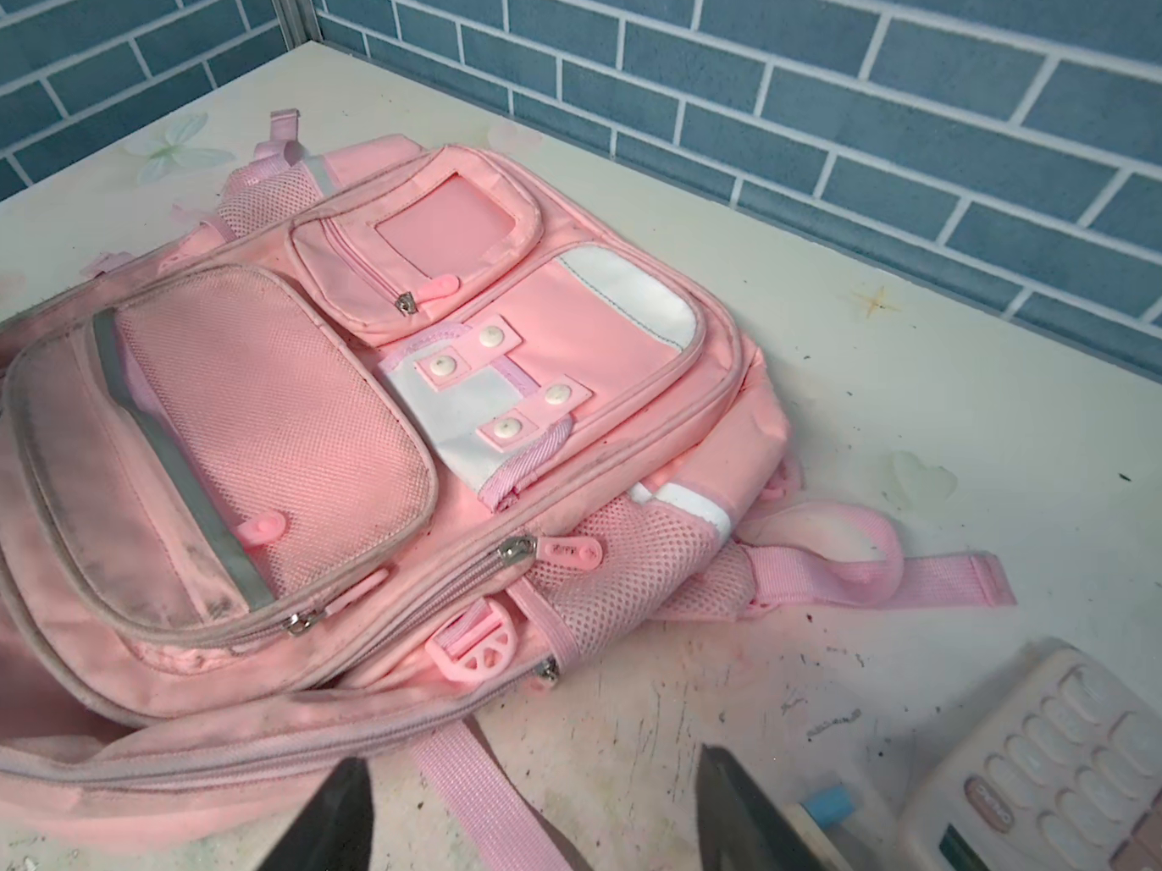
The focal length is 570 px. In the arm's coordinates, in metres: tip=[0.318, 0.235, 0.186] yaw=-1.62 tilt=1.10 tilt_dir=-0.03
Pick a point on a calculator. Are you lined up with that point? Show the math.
Calculator: pixel (1124, 793)
Going straight down, the gripper lands at: (543, 853)
Error right in the image ≈ 0.231 m
Error up in the image ≈ 0.014 m
Image right, in the arm's axes = (cos(yaw), sin(yaw)) = (cos(-1.62), sin(-1.62)) = (-0.049, -0.999)
Image up, in the arm's axes = (-sin(yaw), cos(yaw)) = (0.999, -0.049)
Move = error right × image right + error up × image up = 0.231 × (-0.049, -0.999) + 0.014 × (0.999, -0.049) = (0.003, -0.231) m
Target = tip + move = (0.318, 0.235) + (0.003, -0.231) = (0.321, 0.004) m
Distance to move = √(0.003² + (-0.231)²) = 0.231 m
Lined up (within 0.02 m)? 0.231 ≥ 0.02, so no
